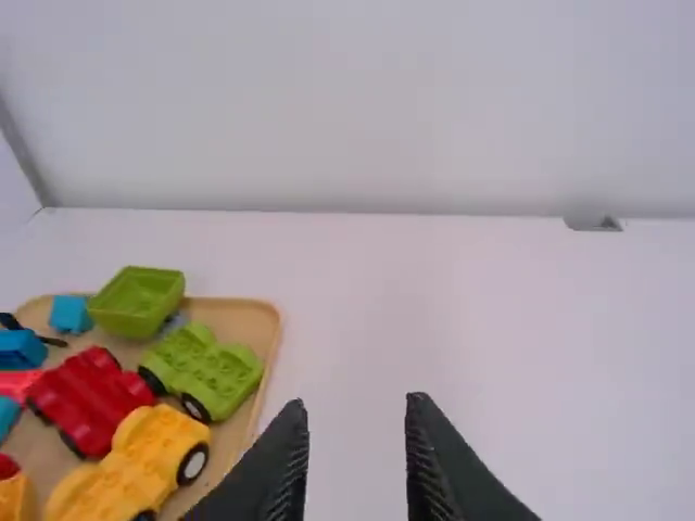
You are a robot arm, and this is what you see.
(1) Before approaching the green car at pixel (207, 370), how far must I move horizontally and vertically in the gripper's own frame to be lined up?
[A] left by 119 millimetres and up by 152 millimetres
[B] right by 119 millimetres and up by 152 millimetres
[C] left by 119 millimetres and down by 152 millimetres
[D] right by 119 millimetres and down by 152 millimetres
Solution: C
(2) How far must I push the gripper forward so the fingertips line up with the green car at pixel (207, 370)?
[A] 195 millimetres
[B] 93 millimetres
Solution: A
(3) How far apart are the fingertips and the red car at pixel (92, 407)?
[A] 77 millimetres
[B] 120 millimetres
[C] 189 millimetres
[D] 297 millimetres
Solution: D
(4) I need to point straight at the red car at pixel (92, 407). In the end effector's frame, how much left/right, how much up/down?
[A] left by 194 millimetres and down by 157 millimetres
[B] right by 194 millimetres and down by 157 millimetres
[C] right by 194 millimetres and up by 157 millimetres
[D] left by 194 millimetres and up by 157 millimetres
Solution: A
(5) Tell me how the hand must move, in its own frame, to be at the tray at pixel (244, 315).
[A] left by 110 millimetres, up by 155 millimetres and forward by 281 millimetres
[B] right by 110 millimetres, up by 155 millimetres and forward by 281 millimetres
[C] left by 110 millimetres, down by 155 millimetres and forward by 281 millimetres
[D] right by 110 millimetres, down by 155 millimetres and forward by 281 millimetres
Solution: C
